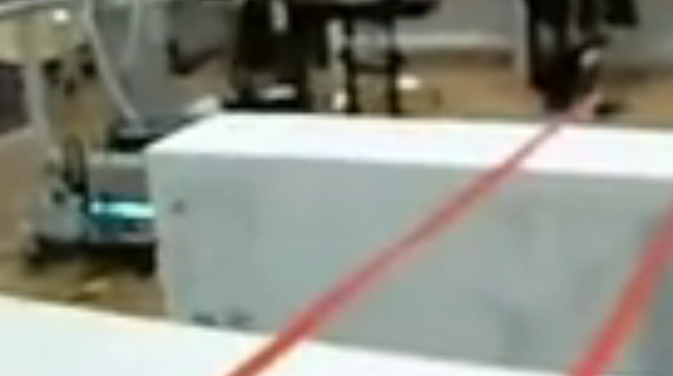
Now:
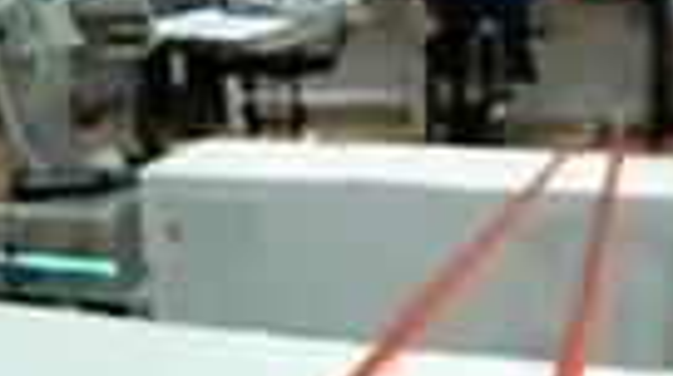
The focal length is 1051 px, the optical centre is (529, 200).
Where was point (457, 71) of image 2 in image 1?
[557, 16]
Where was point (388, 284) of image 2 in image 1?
[379, 261]
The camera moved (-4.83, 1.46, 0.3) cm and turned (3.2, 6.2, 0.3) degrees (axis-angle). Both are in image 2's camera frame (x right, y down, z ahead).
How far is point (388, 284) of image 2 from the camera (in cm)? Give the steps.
Same point in image 1: (379, 261)
Lens distortion: small
Without the rotation = (379, 261) rotated by (-3.2, -6.2, -0.3) degrees = (260, 323)
Parallax in x = 260 - 388 = -128 px
Pixels from centre = 260 - 529 = -269 px
Depth = (focal length · move right - pixels from centre · move ahead) / parallax = (1051 · (-4.83) - (-269) · 0.3) / (-128) = (-5076.33 - (-80.7)) / (-128) = -4995.63 / (-128) = 39.0 cm
